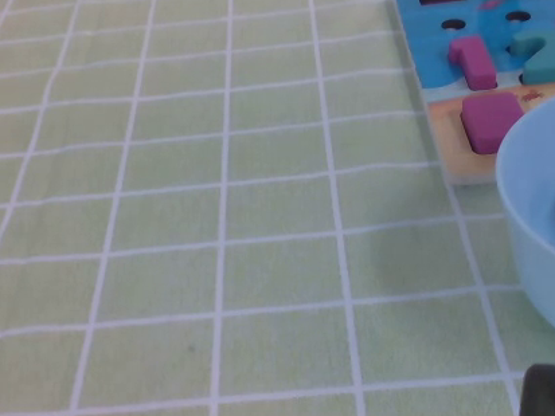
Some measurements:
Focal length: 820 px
Q: Distance of the light blue bowl from the lens? Roughly is fine. Reply in plain English. It may not be in the frame, in which case answer 'NOT_FOUND'.
A: That's 27 cm.
Q: Which one is farther, camera-wise: point (27,231) or point (168,354)? Reply in plain English.
A: Point (27,231), by depth.
